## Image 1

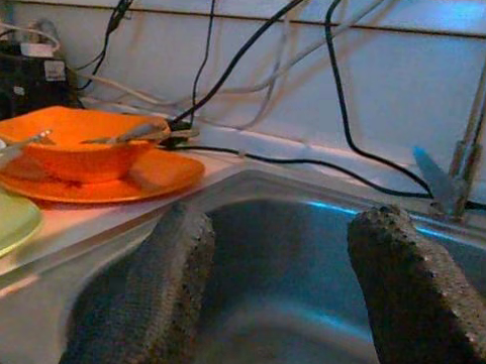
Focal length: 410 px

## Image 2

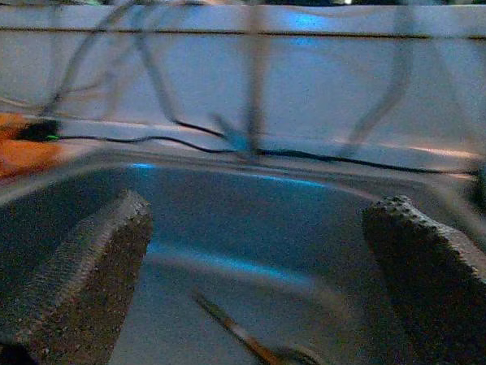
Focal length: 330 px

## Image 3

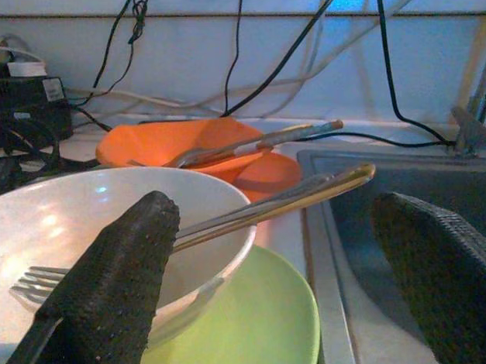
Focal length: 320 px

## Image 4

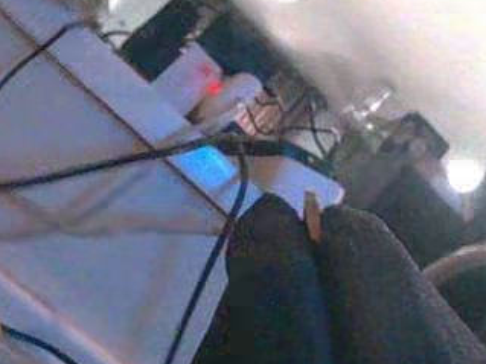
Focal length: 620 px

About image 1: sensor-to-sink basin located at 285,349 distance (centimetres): 48.8
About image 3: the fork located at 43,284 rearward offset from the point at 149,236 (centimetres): 10.2
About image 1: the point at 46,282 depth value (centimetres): 29.0
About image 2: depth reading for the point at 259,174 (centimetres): 49.9
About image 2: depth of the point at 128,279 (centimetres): 8.0
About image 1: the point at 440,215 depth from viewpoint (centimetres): 46.0
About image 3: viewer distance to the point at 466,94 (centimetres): 48.8
